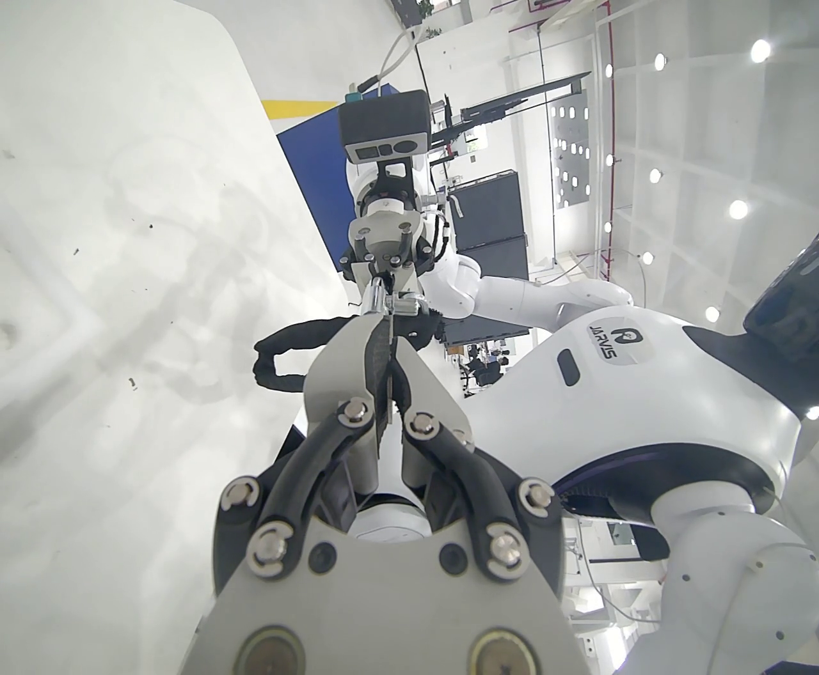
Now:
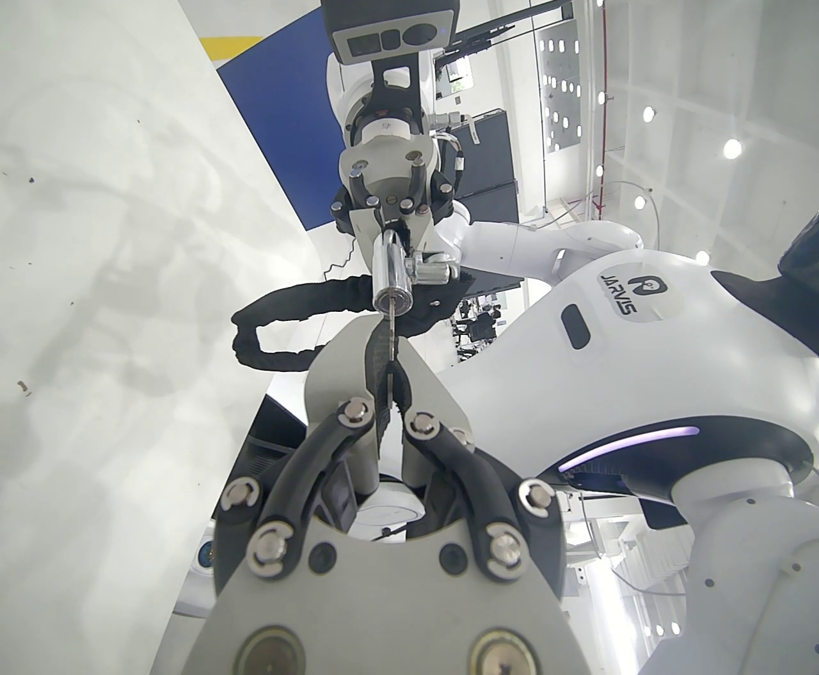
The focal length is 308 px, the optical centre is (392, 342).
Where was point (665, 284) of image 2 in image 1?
[641, 335]
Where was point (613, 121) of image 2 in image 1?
[620, 181]
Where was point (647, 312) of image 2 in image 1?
[625, 357]
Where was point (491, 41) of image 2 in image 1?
[506, 112]
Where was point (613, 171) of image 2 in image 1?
[621, 228]
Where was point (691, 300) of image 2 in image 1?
[661, 349]
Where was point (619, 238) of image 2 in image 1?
[612, 296]
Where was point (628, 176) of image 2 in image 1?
[636, 233]
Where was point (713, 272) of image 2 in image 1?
[684, 327]
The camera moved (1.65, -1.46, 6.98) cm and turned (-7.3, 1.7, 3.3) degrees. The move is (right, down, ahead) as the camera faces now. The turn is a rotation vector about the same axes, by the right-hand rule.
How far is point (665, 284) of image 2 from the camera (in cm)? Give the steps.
Same point in image 1: (641, 335)
Lens distortion: too large to triangulate
Depth ≈ 29.6 cm
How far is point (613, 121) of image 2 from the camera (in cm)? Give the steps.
Same point in image 1: (620, 181)
Lens distortion: too large to triangulate
Depth ≈ 493.7 cm
